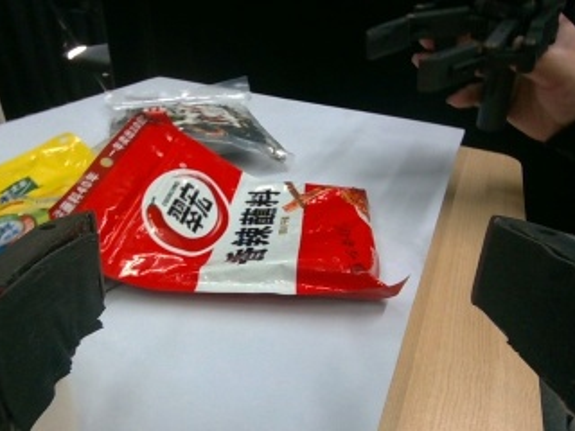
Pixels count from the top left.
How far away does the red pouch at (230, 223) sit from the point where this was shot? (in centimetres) 28.9 cm
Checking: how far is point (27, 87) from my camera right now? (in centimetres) 203.0 cm
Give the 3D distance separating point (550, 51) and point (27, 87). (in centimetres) 245.3 cm
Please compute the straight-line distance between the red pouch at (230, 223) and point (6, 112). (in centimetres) 236.7 cm
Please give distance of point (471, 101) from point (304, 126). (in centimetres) 19.7 cm
